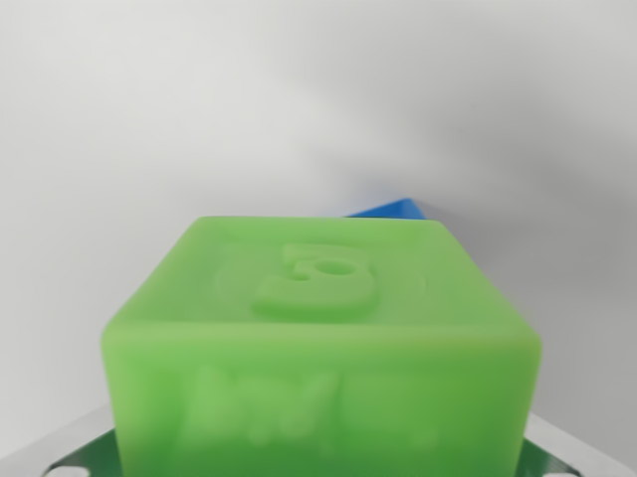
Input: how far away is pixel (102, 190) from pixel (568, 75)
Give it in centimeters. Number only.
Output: 21.1
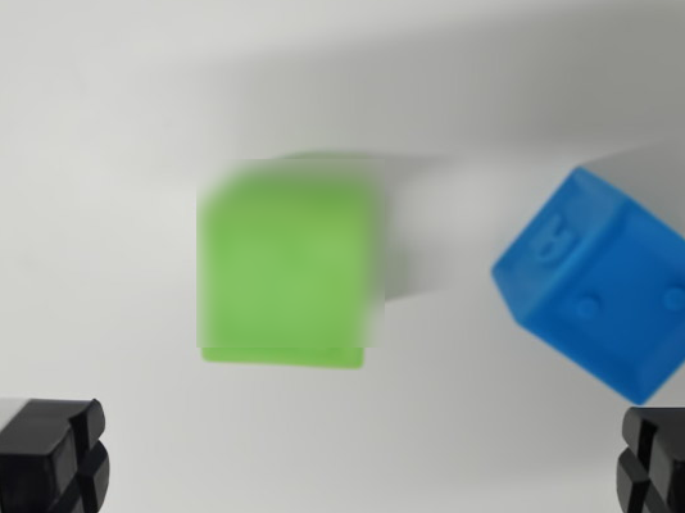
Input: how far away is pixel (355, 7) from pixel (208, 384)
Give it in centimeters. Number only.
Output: 16.6
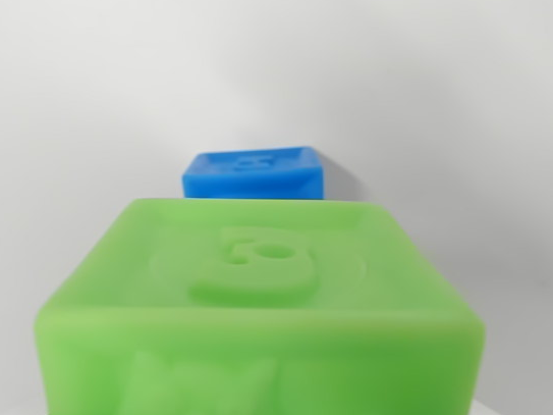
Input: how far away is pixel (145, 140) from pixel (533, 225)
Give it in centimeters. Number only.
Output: 19.1
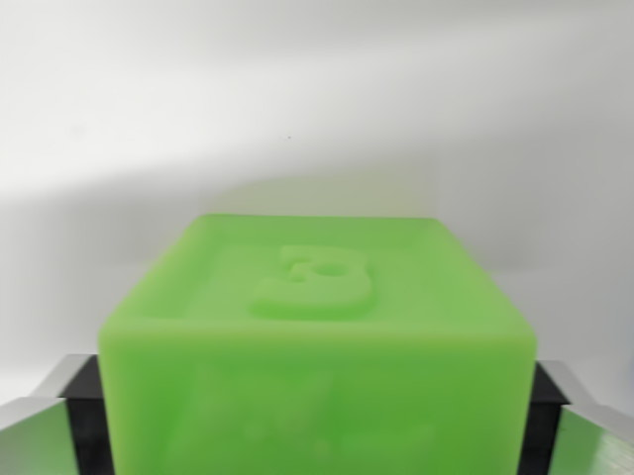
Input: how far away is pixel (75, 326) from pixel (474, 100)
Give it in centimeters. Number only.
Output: 10.4
